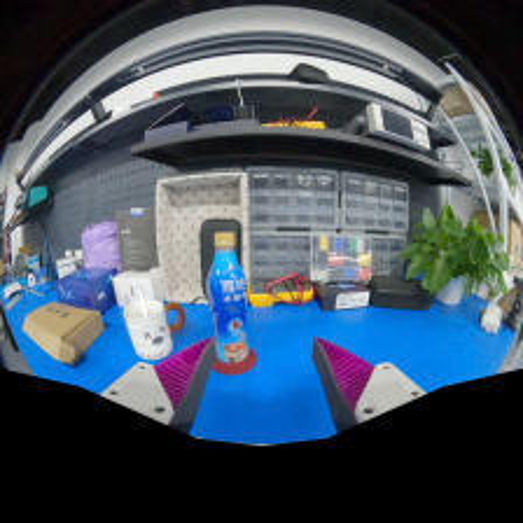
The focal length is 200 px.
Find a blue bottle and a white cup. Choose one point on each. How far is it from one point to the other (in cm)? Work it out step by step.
Blue bottle: pixel (225, 279), depth ≈ 34.7 cm
White cup: pixel (150, 339), depth ≈ 36.1 cm
Offset in the image plane ≈ 22.0 cm
Depth offset = 36.1 − 34.7 = 1.4 cm
Total distance = √(offset in the image plane² + depth offset²) = √(22.0² + 1.4²) = 22.0 cm
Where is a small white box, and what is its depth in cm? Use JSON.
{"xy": [127, 286], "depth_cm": 60.6}
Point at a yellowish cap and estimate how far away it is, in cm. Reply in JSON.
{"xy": [220, 239], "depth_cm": 34.5}
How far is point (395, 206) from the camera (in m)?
0.702
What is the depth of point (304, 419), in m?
0.248
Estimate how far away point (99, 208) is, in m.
0.952
